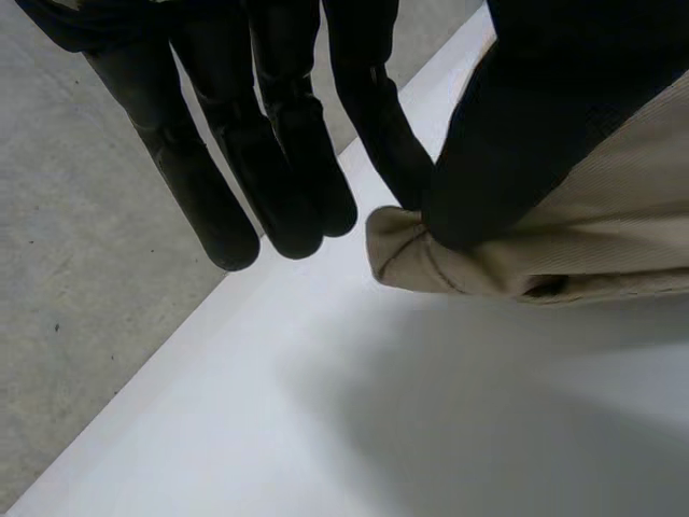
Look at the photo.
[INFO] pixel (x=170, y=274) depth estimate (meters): 0.527
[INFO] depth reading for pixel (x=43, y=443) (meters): 0.463
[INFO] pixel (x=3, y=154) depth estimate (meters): 0.445
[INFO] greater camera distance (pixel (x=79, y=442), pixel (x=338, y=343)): pixel (x=79, y=442)
